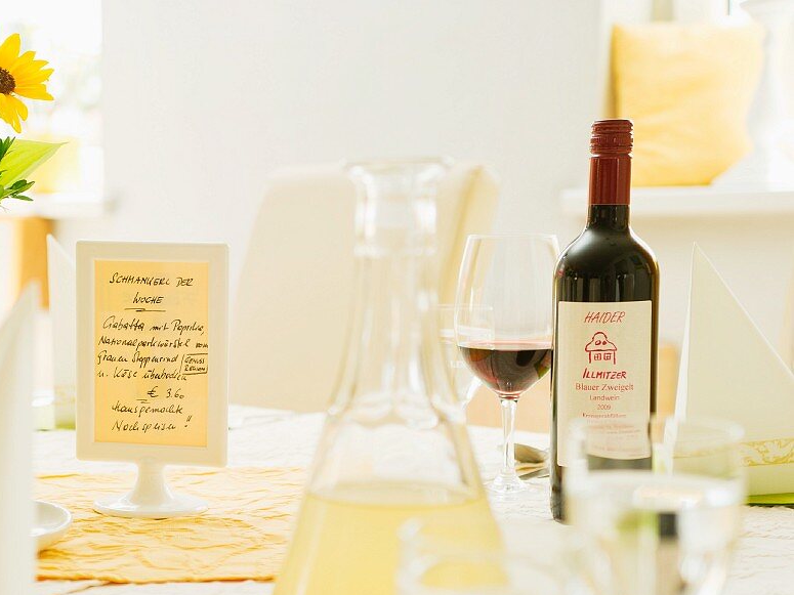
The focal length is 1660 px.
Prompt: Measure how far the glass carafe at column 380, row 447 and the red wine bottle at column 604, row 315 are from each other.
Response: approx 341 mm

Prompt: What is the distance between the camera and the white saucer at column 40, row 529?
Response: Depth: 1215 mm.

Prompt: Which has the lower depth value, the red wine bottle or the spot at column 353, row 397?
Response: Looks like the spot at column 353, row 397.

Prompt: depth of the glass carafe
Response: 947 mm.

